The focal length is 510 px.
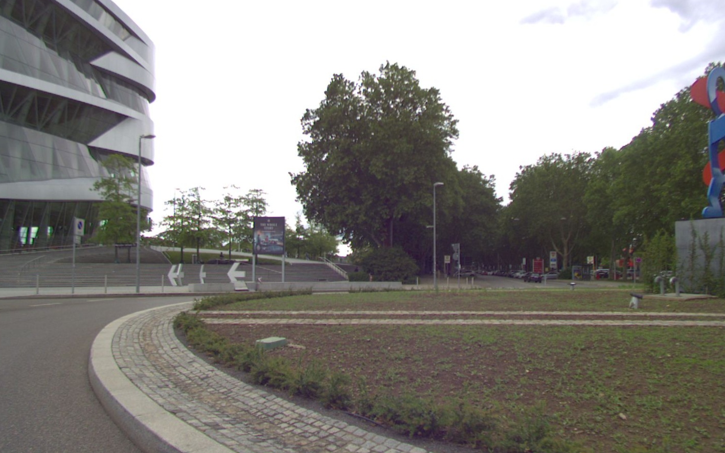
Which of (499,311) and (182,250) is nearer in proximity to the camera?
(499,311)

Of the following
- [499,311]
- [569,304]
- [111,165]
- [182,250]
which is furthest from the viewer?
[182,250]

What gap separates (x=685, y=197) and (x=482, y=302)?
4389 centimetres

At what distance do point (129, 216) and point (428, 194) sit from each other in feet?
113

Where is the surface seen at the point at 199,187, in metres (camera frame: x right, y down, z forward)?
(-20.85, -4.81, 64.62)

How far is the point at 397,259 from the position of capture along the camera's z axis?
51.6 meters

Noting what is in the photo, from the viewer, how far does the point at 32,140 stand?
7458 cm

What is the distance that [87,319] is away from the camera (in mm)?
12470

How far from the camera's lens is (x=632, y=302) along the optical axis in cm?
1336

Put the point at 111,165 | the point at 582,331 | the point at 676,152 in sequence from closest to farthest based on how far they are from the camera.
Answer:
the point at 582,331, the point at 676,152, the point at 111,165

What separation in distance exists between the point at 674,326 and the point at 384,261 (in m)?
43.3

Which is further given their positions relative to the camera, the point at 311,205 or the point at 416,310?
the point at 311,205

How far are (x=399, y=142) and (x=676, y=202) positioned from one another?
2811 cm

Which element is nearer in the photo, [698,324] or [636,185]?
[698,324]

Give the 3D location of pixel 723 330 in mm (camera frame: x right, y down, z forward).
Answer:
(5472, 1543, 7850)

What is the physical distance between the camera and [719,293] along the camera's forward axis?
15.0 meters

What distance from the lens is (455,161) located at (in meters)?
57.6

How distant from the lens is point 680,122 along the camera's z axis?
50801mm

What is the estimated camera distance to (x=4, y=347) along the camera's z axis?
26.4 ft

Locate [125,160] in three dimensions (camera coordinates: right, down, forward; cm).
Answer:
(-2795, -756, 5955)

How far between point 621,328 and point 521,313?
2.69 meters

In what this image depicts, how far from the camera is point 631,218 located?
57.1 meters

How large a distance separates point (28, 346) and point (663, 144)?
183 feet
